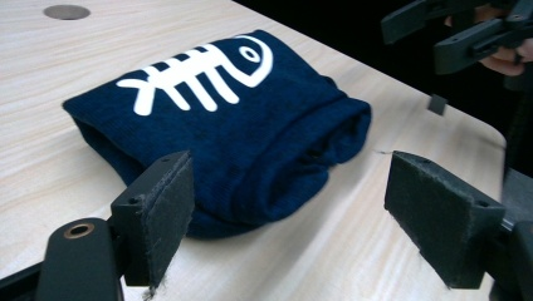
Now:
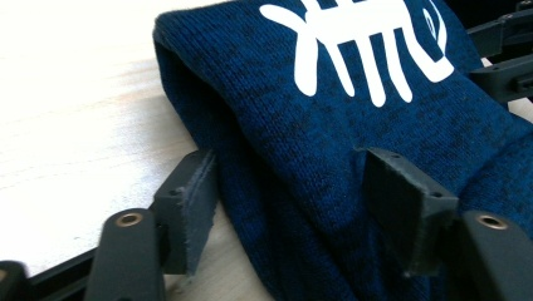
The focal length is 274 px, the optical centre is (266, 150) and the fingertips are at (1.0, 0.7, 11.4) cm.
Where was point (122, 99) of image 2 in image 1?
[64, 154]
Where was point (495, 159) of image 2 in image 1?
[298, 119]
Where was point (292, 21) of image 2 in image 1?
[137, 84]
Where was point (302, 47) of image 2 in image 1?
[142, 94]
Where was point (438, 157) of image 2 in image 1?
[257, 127]
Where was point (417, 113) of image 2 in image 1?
[243, 107]
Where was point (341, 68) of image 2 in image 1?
[177, 98]
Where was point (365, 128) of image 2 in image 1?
[203, 124]
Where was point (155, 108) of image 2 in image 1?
[84, 153]
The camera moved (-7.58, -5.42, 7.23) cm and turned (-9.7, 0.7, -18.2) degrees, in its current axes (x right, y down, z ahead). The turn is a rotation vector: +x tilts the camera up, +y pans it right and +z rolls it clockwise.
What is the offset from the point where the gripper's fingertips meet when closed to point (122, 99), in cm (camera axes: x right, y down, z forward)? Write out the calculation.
Same point in image 1: (64, 154)
Lens distortion: small
With the camera's turn undone = (64, 154) rotated by (9.7, -0.7, 18.2) degrees = (69, 41)
Parallax in y = 41 - 99 = -58 px
Pixels from centre = 41 - 150 = -109 px
Depth = (focal length * move down - pixels from centre * move ahead) / parallax = (274 * (-5.42) - (-109) * 7.23) / (-58) = (-1485.08 - (-788.07)) / (-58) = -697.01 / (-58) = 12.0 cm
Right of the camera = (x - centre x) * depth / focal length = (122 - 266) * 12.0 / 274 = -6.3 cm
Down from the camera = (y - centre y) * depth / focal length = (99 - 150) * 12.0 / 274 = -2.2 cm
From the fingertips = (right, down, depth) - fingertips = (-6.3, -2.2, 12.0) - (1.0, 0.7, 11.4) = (-7.3, -2.9, 0.6) cm
Between the fingers? no
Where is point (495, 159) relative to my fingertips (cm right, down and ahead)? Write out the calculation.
Same point in image 1: (298, 119)
Lens distortion: small
With the camera's turn undone = (298, 119) rotated by (9.7, -0.7, 18.2) degrees = (311, 83)
Parallax in x = 311 - 495 = -184 px
Pixels from centre = 311 - 266 = 45 px
Depth = (focal length * move right - pixels from centre * move ahead) / parallax = (274 * (-7.58) - 45 * 7.23) / (-184) = (-2076.92 - 325.35) / (-184) = -2402.27 / (-184) = 13.1 cm
Right of the camera = (x - centre x) * depth / focal length = (495 - 266) * 13.1 / 274 = 10.9 cm
Down from the camera = (y - centre y) * depth / focal length = (159 - 150) * 13.1 / 274 = 0.4 cm
From the fingertips = (right, down, depth) - fingertips = (10.9, 0.4, 13.1) - (1.0, 0.7, 11.4) = (9.9, -0.3, 1.7) cm
Between the fingers? no
